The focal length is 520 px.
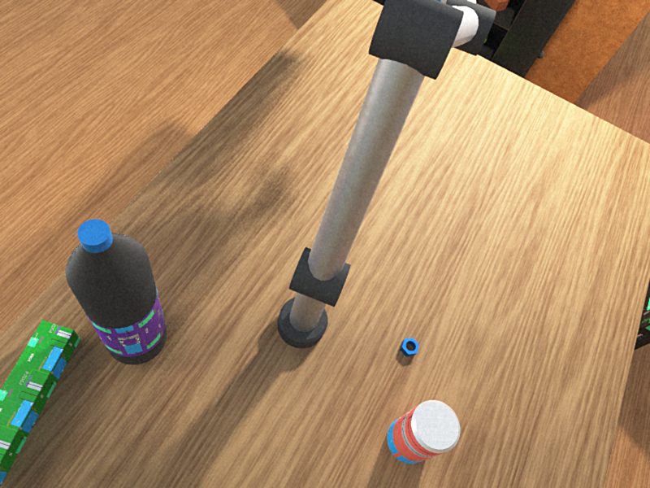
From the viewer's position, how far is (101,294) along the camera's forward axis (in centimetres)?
55.6

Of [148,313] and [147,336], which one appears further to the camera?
[147,336]

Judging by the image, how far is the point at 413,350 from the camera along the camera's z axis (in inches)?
33.46

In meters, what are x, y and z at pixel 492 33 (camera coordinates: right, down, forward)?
(0.695, -0.871, 2.168)

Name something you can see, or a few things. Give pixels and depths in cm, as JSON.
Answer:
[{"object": "can", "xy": [424, 432], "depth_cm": 66.7}, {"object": "nut", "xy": [413, 344], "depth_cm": 84.8}, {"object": "bottle", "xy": [117, 293], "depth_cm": 56.1}]

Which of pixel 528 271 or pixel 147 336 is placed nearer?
pixel 147 336

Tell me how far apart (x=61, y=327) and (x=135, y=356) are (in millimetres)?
111

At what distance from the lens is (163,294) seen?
32.35 inches

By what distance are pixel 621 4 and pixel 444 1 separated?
1.38 meters

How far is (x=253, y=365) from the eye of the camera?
2.601 ft

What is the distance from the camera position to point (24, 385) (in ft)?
2.25

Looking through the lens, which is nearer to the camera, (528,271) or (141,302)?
(141,302)

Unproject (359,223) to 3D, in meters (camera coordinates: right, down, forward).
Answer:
(0.039, -0.023, 0.588)

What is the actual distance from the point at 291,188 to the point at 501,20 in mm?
1428

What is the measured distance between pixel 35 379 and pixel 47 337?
0.06 m

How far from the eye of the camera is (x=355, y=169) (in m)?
0.53

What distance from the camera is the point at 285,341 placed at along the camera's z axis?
0.81 m

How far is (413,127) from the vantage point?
3.577 feet
